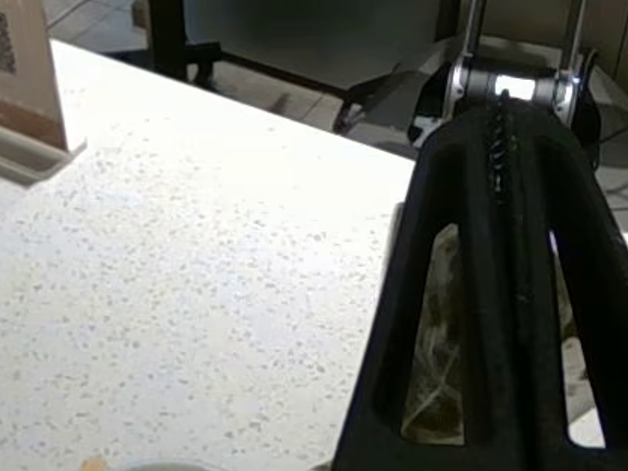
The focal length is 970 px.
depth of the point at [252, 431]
roughly 48.2cm

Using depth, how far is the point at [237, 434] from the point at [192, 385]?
roughly 3.8cm

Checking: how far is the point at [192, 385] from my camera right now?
roughly 50.3cm

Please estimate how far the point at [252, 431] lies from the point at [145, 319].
roughly 9.5cm

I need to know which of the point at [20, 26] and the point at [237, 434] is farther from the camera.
the point at [20, 26]

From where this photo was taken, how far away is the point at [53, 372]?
roughly 51.0cm

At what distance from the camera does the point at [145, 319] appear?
roughly 53.7cm

